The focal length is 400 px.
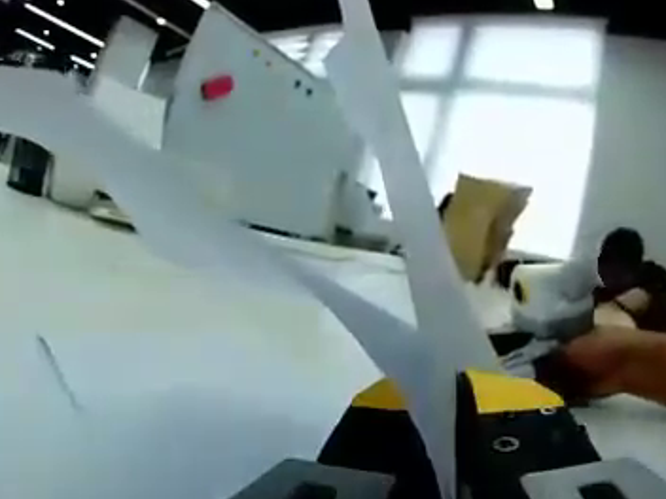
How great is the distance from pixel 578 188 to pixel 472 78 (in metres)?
1.17

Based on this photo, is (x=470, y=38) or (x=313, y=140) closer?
(x=313, y=140)

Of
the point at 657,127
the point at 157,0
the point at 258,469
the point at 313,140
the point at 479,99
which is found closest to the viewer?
the point at 258,469

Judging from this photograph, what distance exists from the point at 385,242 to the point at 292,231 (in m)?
1.35

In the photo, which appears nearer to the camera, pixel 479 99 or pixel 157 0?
pixel 479 99

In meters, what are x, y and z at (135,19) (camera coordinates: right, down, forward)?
(-3.153, -3.024, 4.628)

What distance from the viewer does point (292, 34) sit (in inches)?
158.05

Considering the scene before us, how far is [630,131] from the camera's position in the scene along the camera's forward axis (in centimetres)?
189.5

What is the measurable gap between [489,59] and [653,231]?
5.697 ft

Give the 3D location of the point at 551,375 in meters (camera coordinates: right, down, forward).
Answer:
(0.186, 0.121, 0.309)

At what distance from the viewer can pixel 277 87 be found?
4.287ft

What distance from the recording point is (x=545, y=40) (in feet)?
7.50

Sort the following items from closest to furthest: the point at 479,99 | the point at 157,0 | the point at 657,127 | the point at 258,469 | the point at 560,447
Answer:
the point at 560,447 < the point at 258,469 < the point at 657,127 < the point at 479,99 < the point at 157,0

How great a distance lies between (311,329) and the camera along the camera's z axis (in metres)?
0.45

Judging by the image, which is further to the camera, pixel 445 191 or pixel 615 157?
pixel 445 191

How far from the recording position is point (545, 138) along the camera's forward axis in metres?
2.26

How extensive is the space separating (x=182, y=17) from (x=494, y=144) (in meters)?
4.69

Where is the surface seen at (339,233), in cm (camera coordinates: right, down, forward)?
(4.2, -9.9, 248.1)

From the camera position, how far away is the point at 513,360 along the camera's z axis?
1.004 feet

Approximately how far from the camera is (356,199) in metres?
2.63

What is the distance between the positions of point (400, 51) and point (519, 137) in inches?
53.56

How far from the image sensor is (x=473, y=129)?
2585 mm

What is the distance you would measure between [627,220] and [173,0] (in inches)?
221.09
